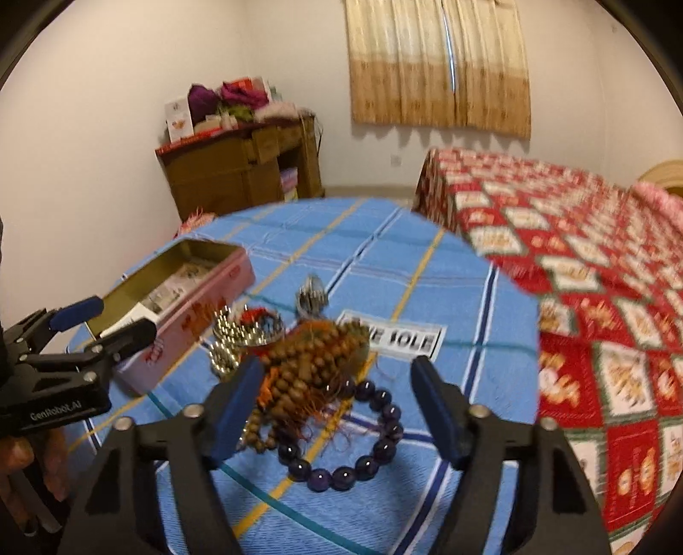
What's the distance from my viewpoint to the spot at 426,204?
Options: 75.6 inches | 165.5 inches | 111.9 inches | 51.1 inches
51.1 inches

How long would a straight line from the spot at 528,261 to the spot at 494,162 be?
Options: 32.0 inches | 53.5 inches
32.0 inches

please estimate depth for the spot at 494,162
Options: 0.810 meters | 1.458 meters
0.810 meters

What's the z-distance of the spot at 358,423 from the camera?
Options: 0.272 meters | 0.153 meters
0.153 meters

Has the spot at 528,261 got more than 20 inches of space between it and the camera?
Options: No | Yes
No

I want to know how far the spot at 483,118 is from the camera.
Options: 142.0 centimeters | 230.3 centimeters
142.0 centimeters

